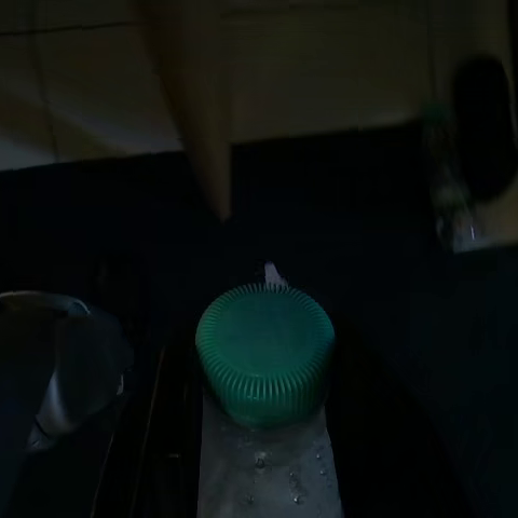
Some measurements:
Width across the green ribbed cap, please.
Answer:
2.5 centimetres
